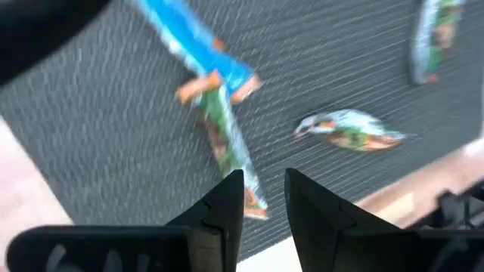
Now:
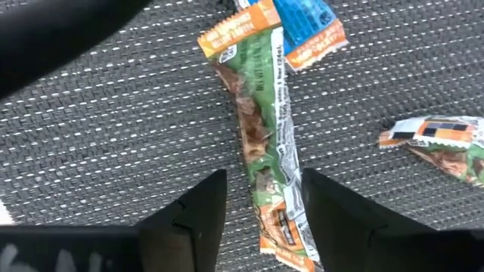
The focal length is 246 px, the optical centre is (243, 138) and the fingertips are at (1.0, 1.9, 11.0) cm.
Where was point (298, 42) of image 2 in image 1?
[235, 88]
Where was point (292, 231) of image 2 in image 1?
[250, 193]
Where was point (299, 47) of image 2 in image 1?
[236, 91]
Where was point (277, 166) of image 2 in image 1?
[235, 158]
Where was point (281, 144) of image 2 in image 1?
[235, 145]
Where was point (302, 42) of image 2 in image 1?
[238, 88]
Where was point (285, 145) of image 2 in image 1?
[237, 145]
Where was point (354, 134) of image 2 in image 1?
[278, 131]
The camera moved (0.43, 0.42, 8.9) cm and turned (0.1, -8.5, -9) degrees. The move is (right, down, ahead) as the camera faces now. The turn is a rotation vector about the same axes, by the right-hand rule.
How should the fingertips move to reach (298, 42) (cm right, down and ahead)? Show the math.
Same point in image 1: (235, 88)
Lens distortion: small
With the camera's turn undone = (235, 88) rotated by (-0.1, 8.5, 9) degrees = (279, 90)
Disparity in y = 90 − 42 = 48 px
Pixels from centre = 90 − 138 = -48 px
Depth = (focal length × move down − pixels from centre × move ahead) ÷ disparity = (246 × 0.42 − (-48) × 8.9) ÷ 48 = (103.32 − (-427.2)) ÷ 48 = 530.52 ÷ 48 = 11.1 cm
Right of the camera = (x − centre x) × depth ÷ focal length = (298 − 243) × 11.1 ÷ 246 = 2.5 cm
Down from the camera = (y − centre y) × depth ÷ focal length = (42 − 138) × 11.1 ÷ 246 = -4.3 cm
From the fingertips = (right, down, depth) − fingertips = (2.5, -4.3, 11.1) − (1.0, 1.9, 11.0) = (1.5, -6.2, 0.1) cm
Would closing now pinch that exact spot? no
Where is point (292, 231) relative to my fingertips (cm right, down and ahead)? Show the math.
Same point in image 1: (250, 193)
Lens distortion: small
With the camera's turn undone = (250, 193) rotated by (-0.1, 8.5, 9) degrees = (278, 197)
Disparity in y = 197 − 231 = -34 px
Pixels from centre = 197 − 138 = 59 px
Depth = (focal length × move down − pixels from centre × move ahead) ÷ disparity = (246 × 0.42 − 59 × 8.9) ÷ (-34) = (103.32 − 525.1) ÷ (-34) = -421.78 ÷ (-34) = 12.4 cm
Right of the camera = (x − centre x) × depth ÷ focal length = (292 − 243) × 12.4 ÷ 246 = 2.5 cm
Down from the camera = (y − centre y) × depth ÷ focal length = (231 − 138) × 12.4 ÷ 246 = 4.7 cm
From the fingertips = (right, down, depth) − fingertips = (2.5, 4.7, 12.4) − (1.0, 1.9, 11.0) = (1.5, 2.8, 1.4) cm
Would closing now pinch that exact spot? no
